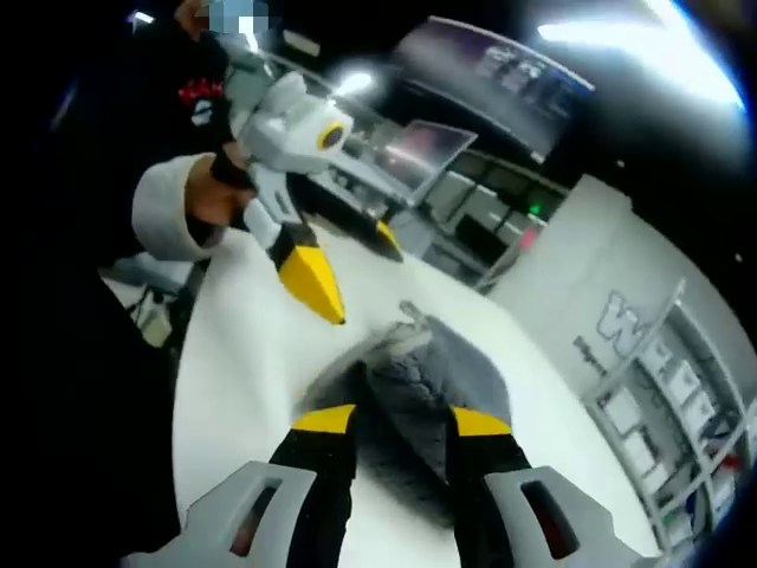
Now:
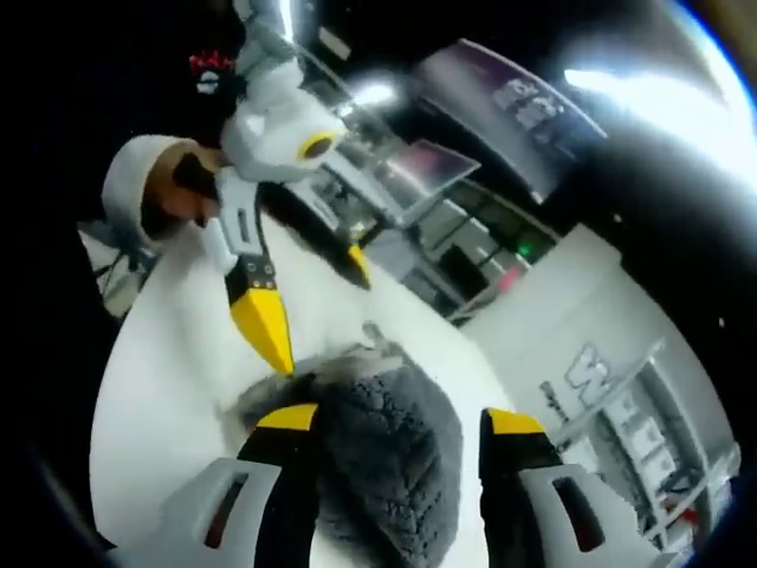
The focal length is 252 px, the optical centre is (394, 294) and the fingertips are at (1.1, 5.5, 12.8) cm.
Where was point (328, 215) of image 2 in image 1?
[350, 199]
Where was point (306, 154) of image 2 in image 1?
[324, 143]
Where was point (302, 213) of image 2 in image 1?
[327, 199]
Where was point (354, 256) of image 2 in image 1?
[382, 231]
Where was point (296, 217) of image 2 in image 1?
[323, 203]
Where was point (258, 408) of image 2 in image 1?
[324, 394]
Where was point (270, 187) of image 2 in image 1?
[296, 179]
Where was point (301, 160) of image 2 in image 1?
[320, 149]
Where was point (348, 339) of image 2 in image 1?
[388, 320]
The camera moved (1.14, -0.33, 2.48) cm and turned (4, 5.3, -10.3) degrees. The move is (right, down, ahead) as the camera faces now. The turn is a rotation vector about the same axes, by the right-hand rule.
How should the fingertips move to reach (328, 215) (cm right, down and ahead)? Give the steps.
Match in image 1: (350, 199)
Lens distortion: too large to triangulate
Depth by eye ≈ 21.6 cm
Right of the camera ≈ -6.0 cm
Down from the camera ≈ -7.1 cm
From the fingertips = (right, down, depth) - fingertips = (-6.0, -7.1, 21.6) - (1.1, 5.5, 12.8) = (-7.1, -12.6, 8.8) cm
Between the fingers? no
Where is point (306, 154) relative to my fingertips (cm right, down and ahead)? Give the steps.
Match in image 1: (324, 143)
Lens distortion: too large to triangulate
Depth by eye ≈ 14.7 cm
Right of the camera ≈ -6.0 cm
Down from the camera ≈ -9.7 cm
From the fingertips = (right, down, depth) - fingertips = (-6.0, -9.7, 14.7) - (1.1, 5.5, 12.8) = (-7.1, -15.2, 1.9) cm
Between the fingers? no
